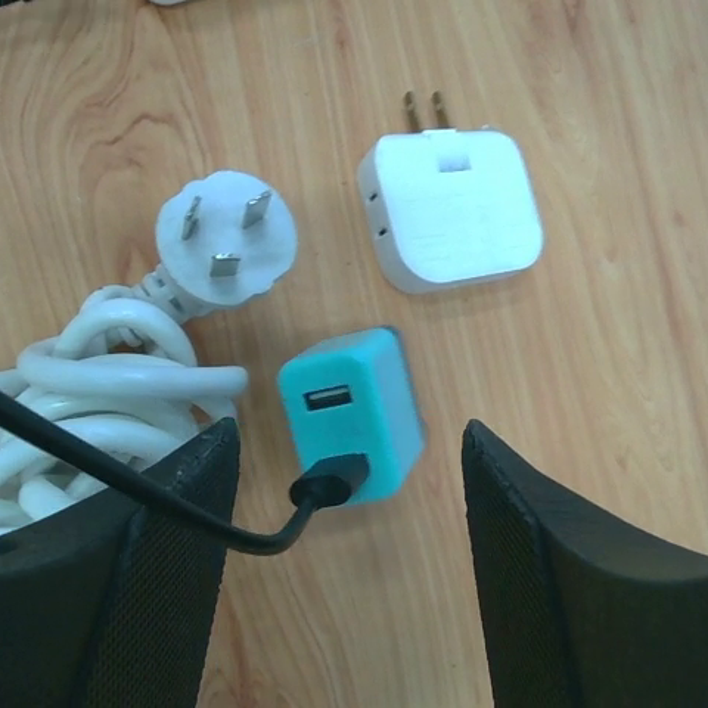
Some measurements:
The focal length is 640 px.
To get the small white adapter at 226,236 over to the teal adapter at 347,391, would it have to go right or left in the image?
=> Right.
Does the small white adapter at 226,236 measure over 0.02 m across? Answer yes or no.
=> Yes.
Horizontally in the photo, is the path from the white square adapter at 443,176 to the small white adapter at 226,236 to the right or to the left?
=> Left.
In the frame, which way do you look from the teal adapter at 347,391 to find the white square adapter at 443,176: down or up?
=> Up.
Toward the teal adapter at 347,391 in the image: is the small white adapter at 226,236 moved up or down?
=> Down.
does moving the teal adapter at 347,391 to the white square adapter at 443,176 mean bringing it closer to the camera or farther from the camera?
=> Farther.
